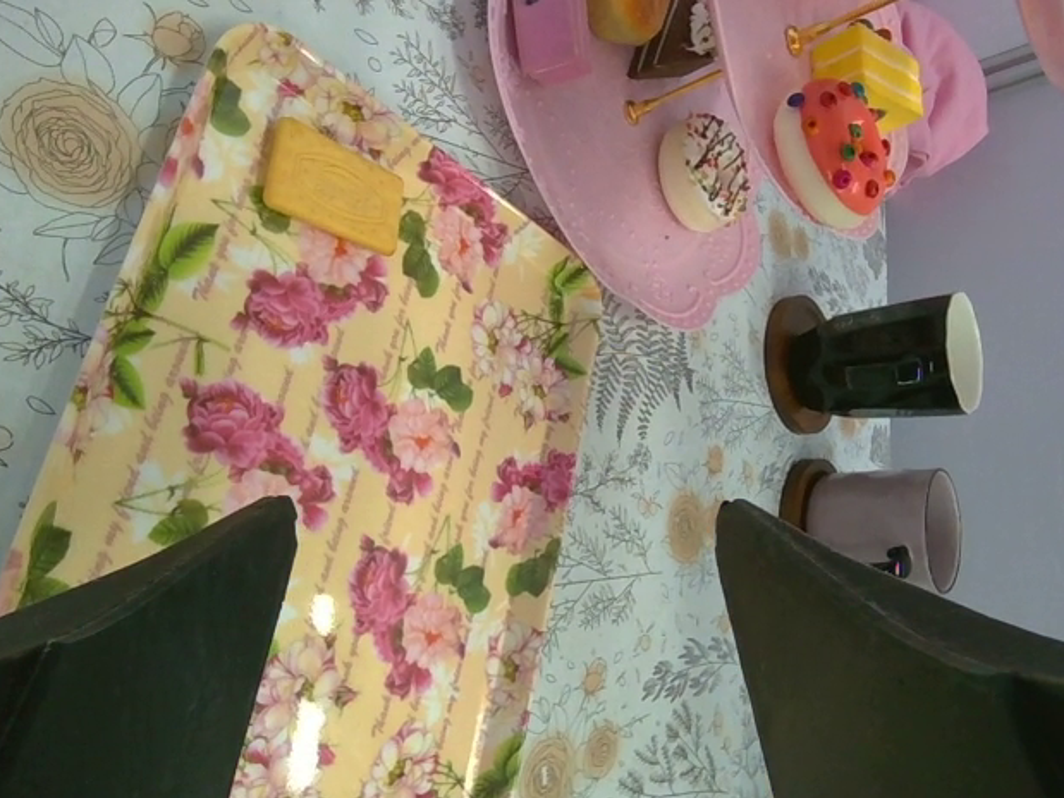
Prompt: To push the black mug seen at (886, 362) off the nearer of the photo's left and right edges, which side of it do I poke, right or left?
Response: Left

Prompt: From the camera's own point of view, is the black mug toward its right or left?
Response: Right

